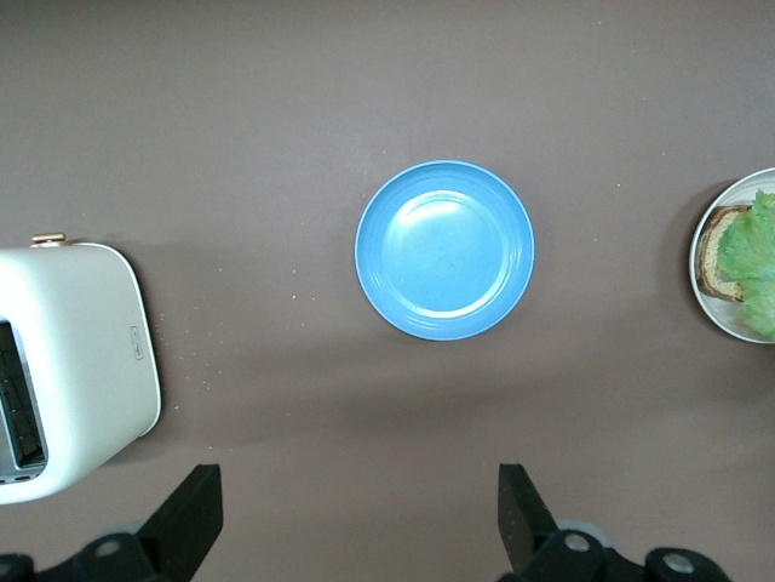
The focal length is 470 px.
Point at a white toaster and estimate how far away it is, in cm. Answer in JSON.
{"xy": [79, 378], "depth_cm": 41.5}
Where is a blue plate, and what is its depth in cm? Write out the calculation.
Location: (445, 245)
Edge pixels: (444, 161), (444, 340)
Size in pixels = 340 - 161 = 179 px
True size ≈ 19.8 cm
Depth = focal length × true size / size in pixels = 470 × 19.8 / 179 = 52.0 cm
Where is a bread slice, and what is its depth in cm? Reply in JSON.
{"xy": [711, 281], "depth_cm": 52.9}
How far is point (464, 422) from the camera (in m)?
0.567
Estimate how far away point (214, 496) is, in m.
0.146
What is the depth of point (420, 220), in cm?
53.0
